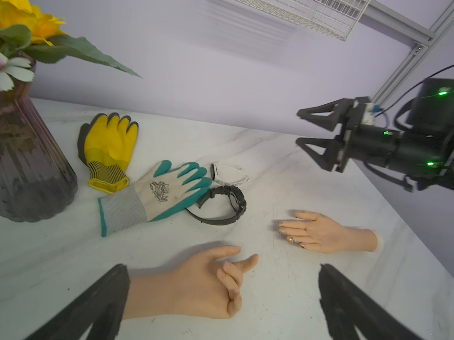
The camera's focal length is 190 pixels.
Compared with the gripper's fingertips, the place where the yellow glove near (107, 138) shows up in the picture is higher.
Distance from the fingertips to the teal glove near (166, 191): 0.31 metres.
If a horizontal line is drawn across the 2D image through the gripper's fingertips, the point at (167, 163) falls above it.
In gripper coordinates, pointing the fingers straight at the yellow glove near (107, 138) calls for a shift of 0.25 metres to the left and 0.05 metres down.
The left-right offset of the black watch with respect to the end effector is 0.01 metres to the right.
